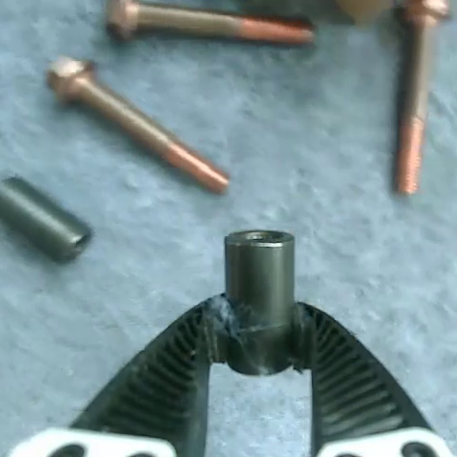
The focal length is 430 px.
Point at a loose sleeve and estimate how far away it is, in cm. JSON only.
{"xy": [39, 219], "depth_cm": 15.9}
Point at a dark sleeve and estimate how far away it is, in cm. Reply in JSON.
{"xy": [260, 269], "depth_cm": 9.7}
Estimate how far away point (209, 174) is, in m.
0.165
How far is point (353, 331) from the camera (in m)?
0.183
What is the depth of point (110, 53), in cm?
16.3
